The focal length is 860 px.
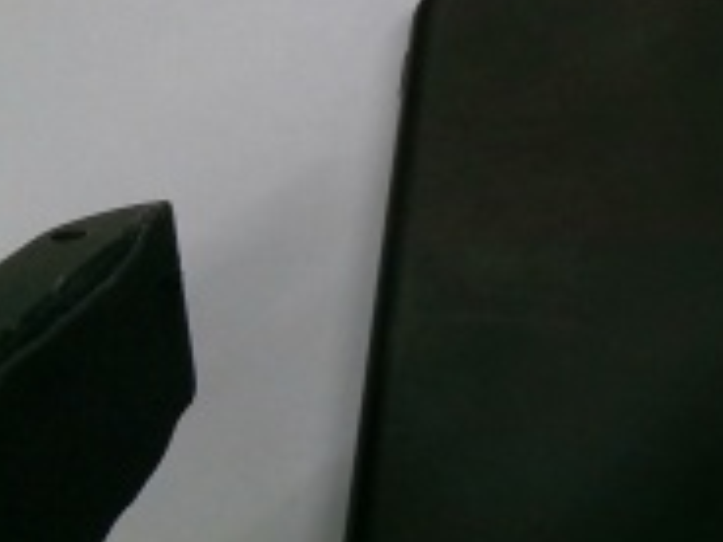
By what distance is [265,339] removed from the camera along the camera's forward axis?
0.141 meters

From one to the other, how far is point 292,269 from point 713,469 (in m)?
0.073

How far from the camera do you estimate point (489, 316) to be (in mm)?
128

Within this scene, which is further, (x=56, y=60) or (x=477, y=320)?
(x=56, y=60)

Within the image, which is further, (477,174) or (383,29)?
(383,29)

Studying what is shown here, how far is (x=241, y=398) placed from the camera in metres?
0.138

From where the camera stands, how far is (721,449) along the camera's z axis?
0.116 meters

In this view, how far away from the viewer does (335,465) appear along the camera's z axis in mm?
133

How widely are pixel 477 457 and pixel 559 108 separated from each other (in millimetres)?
59

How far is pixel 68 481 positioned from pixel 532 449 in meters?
0.065

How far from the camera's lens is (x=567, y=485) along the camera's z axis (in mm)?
118

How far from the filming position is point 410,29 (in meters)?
0.160

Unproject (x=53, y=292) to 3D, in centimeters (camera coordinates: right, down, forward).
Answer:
(-2.5, 0.2, 7.7)

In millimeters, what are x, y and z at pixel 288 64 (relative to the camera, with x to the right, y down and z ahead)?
(-12, -38, 160)

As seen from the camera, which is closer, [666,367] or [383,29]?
[666,367]

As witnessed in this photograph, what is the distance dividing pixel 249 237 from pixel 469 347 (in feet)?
0.142

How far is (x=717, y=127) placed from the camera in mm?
134

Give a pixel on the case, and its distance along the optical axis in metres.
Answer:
(622, 335), 0.124 metres
